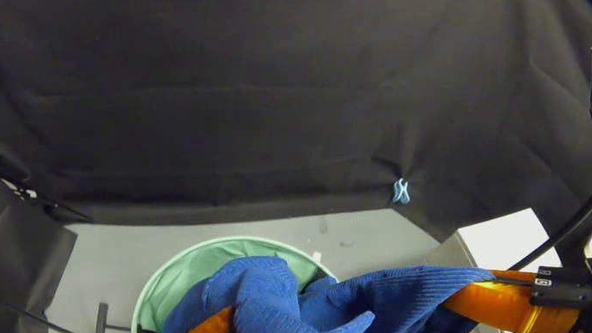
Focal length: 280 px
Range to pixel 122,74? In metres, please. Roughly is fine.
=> approximately 0.49 metres
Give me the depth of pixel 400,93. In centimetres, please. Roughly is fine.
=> approximately 78 centimetres
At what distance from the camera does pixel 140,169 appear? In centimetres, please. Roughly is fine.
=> approximately 69 centimetres
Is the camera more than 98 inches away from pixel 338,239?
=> no
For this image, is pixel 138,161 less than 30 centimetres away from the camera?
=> no
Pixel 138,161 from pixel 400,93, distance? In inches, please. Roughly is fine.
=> approximately 31 inches
